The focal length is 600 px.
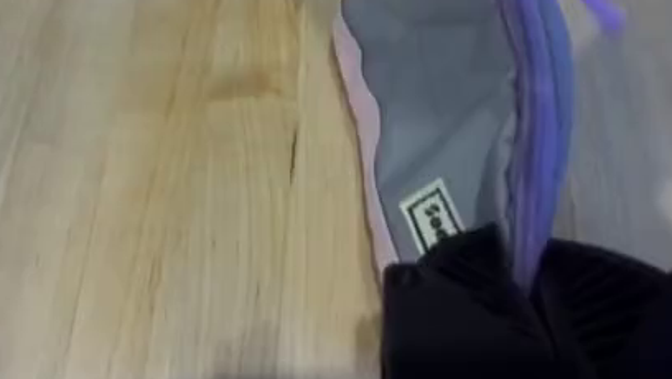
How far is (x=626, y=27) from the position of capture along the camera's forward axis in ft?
1.06

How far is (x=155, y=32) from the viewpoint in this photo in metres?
0.34

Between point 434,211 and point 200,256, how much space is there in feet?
0.39

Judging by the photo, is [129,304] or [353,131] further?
[353,131]

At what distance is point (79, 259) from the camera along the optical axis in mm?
285

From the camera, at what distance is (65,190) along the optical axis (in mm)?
300

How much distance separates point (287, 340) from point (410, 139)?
0.345ft

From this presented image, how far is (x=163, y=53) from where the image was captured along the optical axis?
329 millimetres

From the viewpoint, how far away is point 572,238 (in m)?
0.28

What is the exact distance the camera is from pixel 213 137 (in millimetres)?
308

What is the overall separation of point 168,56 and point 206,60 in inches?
0.81

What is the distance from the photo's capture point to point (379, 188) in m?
0.24

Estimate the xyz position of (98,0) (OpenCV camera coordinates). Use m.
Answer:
(-0.132, -0.105, 0.346)

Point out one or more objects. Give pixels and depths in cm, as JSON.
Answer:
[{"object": "pouch", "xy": [450, 94], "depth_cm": 22.1}]

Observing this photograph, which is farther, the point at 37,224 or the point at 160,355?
the point at 37,224

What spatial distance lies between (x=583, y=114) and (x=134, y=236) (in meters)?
0.23

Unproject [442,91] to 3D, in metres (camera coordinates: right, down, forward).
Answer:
(0.040, -0.037, 0.224)

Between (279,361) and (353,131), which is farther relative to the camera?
(353,131)
